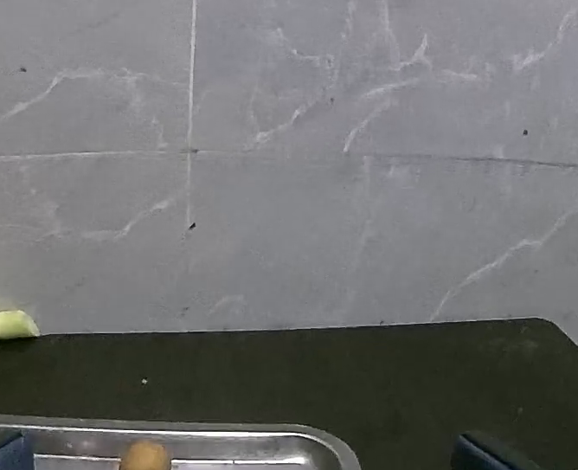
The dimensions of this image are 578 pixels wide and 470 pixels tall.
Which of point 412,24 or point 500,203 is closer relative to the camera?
point 412,24

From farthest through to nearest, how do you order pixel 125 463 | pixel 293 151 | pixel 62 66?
pixel 293 151, pixel 62 66, pixel 125 463

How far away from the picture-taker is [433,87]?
459 mm

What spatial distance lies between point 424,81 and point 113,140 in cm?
22.5

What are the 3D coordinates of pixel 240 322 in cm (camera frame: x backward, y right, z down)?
(-50.6, -3.8, 6.9)

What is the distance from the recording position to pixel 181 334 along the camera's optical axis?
0.495 meters

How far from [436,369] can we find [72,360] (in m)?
0.275

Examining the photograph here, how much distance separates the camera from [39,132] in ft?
1.381

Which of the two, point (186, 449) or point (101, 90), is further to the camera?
point (101, 90)

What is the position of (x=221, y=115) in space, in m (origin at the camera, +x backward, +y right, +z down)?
(-0.441, -0.046, -0.083)

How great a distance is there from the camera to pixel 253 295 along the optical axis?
1.639 feet

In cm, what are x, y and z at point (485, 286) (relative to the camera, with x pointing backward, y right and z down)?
(-53.5, 16.9, 4.2)

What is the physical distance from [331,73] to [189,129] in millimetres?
107

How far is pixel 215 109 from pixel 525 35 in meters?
0.241

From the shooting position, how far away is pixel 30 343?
46.2 centimetres

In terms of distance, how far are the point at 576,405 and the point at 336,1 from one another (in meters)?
0.342

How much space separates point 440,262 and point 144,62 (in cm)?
27.8

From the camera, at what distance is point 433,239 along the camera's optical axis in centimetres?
50.8

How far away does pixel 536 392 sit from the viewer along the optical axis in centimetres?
46.0

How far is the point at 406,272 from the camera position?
1.691 ft

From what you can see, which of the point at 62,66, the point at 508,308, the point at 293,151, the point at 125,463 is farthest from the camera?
the point at 508,308

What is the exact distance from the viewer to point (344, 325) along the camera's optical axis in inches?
20.60

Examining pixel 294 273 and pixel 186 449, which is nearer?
pixel 186 449
